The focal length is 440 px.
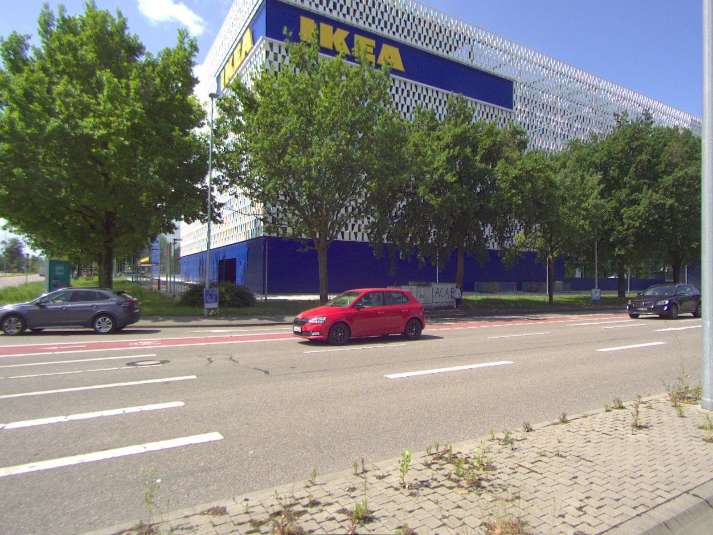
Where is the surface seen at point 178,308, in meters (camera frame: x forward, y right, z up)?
(20.79, -8.50, -1.88)

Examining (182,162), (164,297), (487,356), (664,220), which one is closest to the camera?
(487,356)

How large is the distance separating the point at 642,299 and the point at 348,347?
17745 mm

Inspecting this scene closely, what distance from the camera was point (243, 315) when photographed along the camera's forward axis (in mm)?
19593

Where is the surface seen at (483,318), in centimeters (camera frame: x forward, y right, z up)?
(1865, 538, -211)

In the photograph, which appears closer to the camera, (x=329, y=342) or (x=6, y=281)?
(x=329, y=342)

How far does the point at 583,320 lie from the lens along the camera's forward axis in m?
17.7

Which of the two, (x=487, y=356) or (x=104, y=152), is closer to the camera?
(x=487, y=356)

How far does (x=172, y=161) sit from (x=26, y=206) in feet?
22.7

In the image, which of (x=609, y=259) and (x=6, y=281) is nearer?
(x=6, y=281)

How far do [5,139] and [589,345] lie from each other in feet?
77.3

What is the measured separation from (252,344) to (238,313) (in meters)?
10.1

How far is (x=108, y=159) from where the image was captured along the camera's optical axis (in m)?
19.6

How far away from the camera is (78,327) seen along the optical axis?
15.0 meters

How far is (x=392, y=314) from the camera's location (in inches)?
486

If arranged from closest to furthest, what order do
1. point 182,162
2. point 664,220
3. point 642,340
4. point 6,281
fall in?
point 642,340 → point 182,162 → point 6,281 → point 664,220

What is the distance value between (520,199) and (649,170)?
19.4m

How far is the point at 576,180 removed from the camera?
129ft

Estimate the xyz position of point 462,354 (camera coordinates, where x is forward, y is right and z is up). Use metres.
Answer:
(9.00, 2.18, -1.72)

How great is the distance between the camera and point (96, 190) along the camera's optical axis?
67.3 feet

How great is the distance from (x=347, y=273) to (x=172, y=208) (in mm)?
22008

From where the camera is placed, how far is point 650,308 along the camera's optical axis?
20894 millimetres

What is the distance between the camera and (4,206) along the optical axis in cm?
2026
